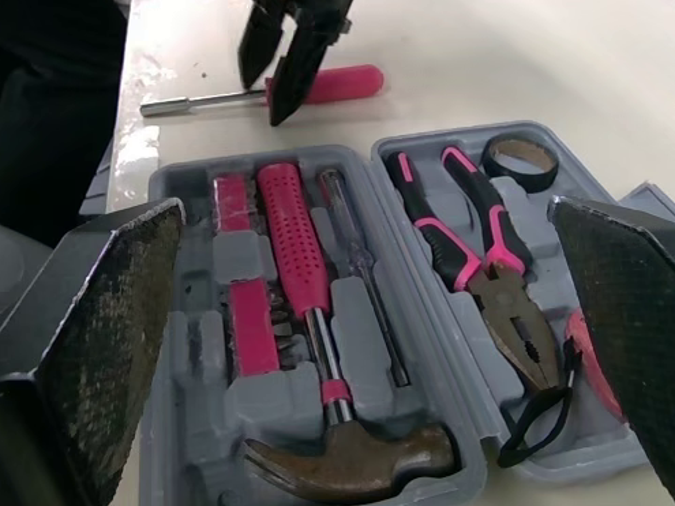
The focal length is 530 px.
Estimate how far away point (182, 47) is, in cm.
46.1
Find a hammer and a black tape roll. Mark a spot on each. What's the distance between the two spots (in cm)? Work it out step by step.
Hammer: at (362, 468), depth ≈ 18.8 cm
Black tape roll: at (513, 145), depth ≈ 31.8 cm
Difference in the image plane ≈ 16.1 cm
Depth difference = 31.8 − 18.8 = 13.0 cm
Distance = √(difference in the image plane² + depth difference²) = √(16.1² + 13.0²) = 20.7 cm
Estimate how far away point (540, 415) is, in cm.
20.3
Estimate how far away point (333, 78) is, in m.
0.38
